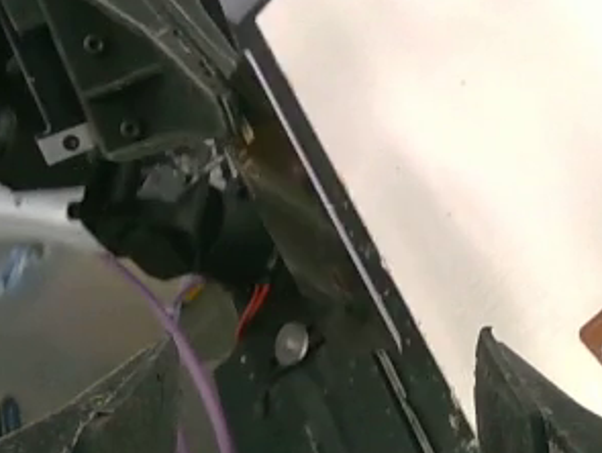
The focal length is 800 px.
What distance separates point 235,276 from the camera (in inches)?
22.08

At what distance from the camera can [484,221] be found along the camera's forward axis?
0.47 metres

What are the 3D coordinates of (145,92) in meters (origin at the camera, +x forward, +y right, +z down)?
(0.274, -0.051, -0.044)

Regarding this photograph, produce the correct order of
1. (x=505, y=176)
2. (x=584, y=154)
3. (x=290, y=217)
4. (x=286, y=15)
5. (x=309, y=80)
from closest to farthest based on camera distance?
1. (x=290, y=217)
2. (x=584, y=154)
3. (x=505, y=176)
4. (x=309, y=80)
5. (x=286, y=15)

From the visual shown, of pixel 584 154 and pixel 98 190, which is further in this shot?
pixel 98 190

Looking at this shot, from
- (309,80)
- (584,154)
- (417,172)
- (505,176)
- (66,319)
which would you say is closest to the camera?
(584,154)

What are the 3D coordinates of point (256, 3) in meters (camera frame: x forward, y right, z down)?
(0.795, -0.043, -0.218)

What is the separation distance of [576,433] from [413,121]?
45.8cm

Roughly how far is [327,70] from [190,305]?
0.699 ft

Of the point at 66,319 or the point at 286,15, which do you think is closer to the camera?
the point at 286,15

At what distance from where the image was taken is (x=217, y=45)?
0.23m

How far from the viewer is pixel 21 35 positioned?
0.28m

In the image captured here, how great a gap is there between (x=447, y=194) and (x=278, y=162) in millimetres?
287

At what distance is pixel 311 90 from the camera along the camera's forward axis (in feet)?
2.07

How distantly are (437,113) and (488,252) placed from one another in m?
0.11

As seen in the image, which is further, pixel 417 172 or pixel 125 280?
pixel 125 280

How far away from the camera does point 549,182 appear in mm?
444

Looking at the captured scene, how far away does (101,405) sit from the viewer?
11.1 cm

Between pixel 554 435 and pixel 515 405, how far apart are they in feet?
0.05

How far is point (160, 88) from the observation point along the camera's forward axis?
267 millimetres

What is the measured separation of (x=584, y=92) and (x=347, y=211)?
0.587 ft

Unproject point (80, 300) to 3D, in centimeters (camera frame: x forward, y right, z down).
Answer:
(77.0, -20.7, 7.1)

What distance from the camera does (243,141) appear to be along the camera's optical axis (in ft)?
0.73
